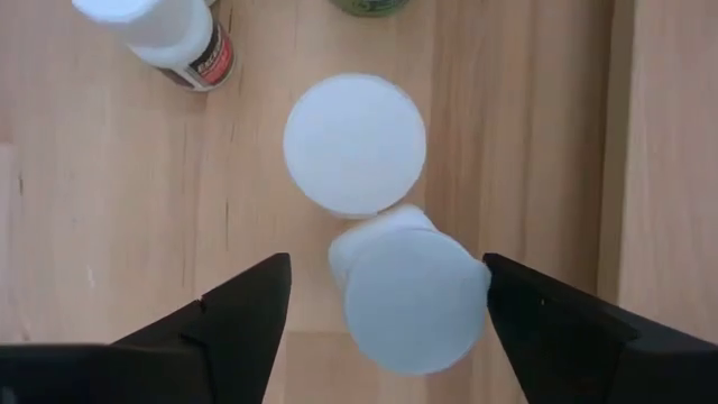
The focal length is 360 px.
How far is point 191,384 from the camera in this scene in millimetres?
54

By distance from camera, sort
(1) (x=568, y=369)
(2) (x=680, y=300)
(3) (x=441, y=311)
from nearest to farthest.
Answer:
(1) (x=568, y=369) → (3) (x=441, y=311) → (2) (x=680, y=300)

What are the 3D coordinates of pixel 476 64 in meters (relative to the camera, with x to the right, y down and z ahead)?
(0.060, -0.070, 0.182)

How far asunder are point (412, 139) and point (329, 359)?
119 millimetres

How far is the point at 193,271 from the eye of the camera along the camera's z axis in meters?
0.176

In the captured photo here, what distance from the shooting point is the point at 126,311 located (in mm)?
175

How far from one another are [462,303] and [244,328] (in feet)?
0.178

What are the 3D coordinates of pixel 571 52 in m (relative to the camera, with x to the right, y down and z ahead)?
(0.109, -0.077, 0.184)

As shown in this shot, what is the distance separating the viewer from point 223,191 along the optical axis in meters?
0.177

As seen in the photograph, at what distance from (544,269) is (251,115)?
0.538ft

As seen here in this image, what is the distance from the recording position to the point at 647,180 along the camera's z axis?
0.449 ft

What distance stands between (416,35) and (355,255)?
0.131 m

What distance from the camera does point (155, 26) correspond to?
120 millimetres

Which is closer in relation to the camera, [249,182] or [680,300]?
[680,300]

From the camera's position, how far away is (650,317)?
135 mm

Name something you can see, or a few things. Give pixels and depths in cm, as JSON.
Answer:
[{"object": "white-capped bottle", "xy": [414, 303], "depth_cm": 9.3}]

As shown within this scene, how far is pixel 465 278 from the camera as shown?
0.094m

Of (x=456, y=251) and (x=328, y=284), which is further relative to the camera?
(x=328, y=284)
